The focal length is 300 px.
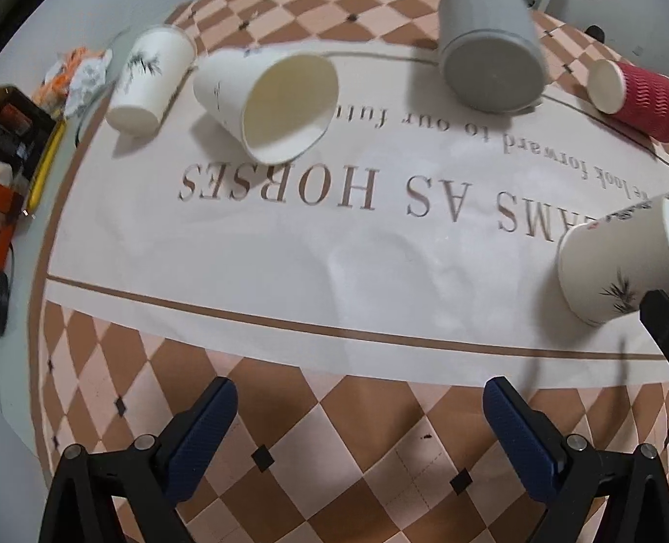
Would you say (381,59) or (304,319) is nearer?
(304,319)

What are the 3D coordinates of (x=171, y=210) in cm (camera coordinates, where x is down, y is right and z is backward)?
(-4.9, -12.6, -20.4)

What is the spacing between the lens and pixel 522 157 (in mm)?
185

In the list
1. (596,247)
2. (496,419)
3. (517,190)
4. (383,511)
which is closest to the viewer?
(496,419)

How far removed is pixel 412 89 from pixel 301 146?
0.105 m

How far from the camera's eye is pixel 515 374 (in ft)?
0.501

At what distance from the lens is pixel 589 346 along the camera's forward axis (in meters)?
0.149

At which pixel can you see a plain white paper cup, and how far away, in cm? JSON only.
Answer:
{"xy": [269, 105], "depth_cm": 18.4}

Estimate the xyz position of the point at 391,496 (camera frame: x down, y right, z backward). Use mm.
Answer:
(138, 32, -143)

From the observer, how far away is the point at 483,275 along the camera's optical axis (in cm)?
16.9

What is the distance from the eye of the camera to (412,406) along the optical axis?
0.512 ft

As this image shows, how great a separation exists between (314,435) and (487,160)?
218 mm

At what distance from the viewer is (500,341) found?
0.159 m

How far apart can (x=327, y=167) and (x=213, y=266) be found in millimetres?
101

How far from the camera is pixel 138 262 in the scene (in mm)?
198

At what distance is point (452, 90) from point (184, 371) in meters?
0.289

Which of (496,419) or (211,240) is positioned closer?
(496,419)

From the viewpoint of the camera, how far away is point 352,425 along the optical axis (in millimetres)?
157
